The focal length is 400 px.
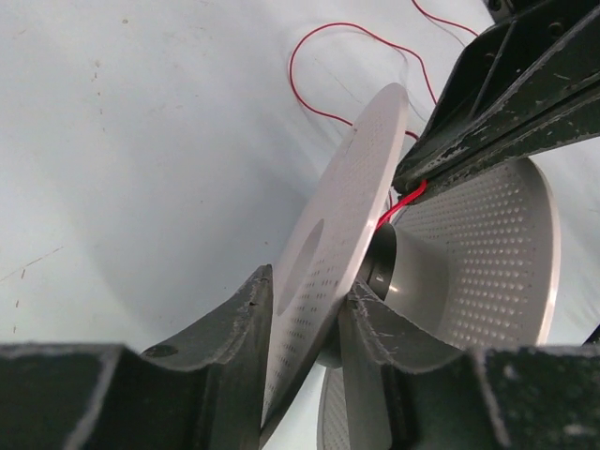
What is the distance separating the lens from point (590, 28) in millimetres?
117

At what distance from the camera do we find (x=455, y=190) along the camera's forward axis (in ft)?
0.704

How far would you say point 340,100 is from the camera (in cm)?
36.5

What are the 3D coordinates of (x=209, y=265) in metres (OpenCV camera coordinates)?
(-0.066, 0.030, 0.297)

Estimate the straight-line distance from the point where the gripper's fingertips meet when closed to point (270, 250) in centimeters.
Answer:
16.4

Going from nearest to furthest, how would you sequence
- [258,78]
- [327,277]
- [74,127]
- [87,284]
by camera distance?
[327,277], [87,284], [74,127], [258,78]

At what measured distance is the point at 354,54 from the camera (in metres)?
0.383

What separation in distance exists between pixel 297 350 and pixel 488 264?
8.9 cm

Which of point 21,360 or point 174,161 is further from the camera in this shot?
point 174,161

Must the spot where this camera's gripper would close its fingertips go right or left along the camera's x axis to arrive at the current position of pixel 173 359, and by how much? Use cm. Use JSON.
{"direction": "left", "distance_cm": 2.4}

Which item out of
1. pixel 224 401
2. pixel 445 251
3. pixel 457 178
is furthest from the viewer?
pixel 445 251

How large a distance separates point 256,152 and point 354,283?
22.9 cm

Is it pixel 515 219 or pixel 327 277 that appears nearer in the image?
pixel 327 277

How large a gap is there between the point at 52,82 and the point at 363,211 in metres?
0.294

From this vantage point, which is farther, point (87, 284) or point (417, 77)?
point (417, 77)

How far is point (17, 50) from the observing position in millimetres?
307

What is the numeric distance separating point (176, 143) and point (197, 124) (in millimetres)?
24

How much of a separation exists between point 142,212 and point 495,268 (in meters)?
0.238

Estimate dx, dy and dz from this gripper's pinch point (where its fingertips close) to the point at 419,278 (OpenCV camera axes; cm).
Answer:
(4.9, 0.4, 2.4)

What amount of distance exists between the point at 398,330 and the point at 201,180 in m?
0.253

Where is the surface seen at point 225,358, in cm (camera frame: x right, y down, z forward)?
(-1.3, 2.3, 6.8)

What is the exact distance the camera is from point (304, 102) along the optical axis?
1.152ft

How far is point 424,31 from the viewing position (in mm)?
414

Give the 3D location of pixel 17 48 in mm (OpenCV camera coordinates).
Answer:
(-213, -133, 307)

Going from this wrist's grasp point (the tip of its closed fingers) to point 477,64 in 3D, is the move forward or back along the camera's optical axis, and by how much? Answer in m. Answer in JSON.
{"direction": "forward", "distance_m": 0.024}

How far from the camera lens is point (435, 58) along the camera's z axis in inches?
16.06

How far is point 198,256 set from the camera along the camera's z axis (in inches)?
11.68
